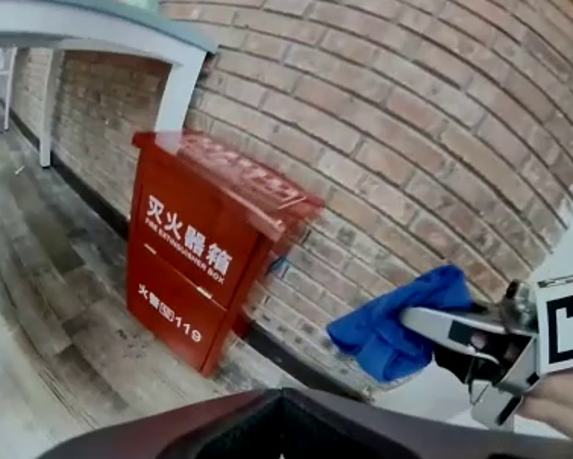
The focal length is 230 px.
Q: Does the camera see the point at (353,377) at a greater distance than the point at (99,411)? Reply YES or NO.
A: YES
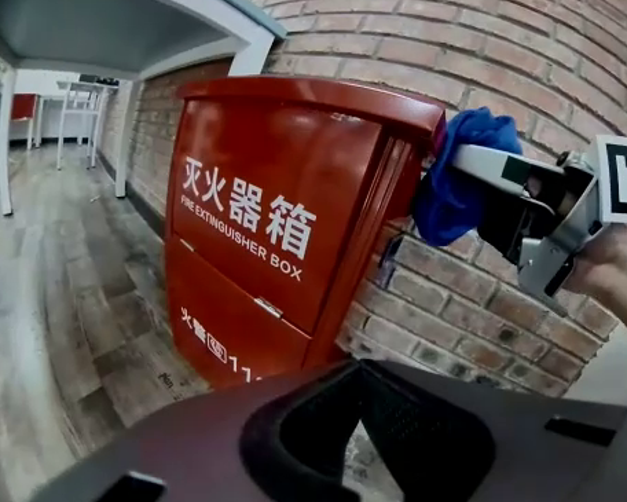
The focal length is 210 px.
Q: Does the camera see the point at (403,252) at a greater distance than the cloth at (459,175)? Reply YES or NO.
A: YES
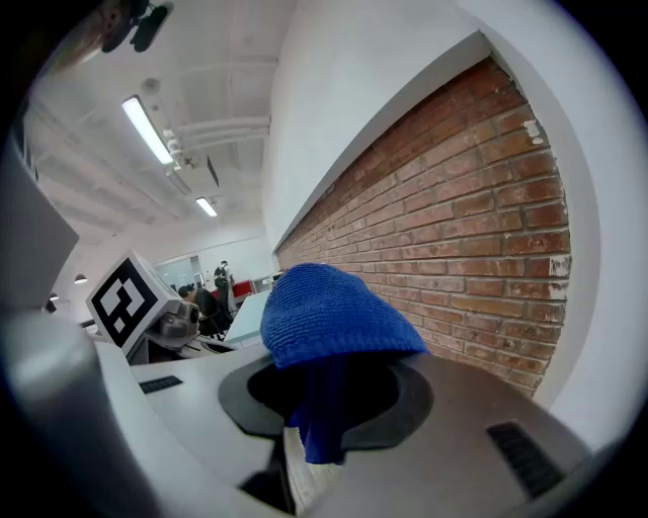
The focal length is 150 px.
Q: Does the camera see the point at (412,304) at a greater distance than the point at (324,229)? Reply YES or NO.
A: NO
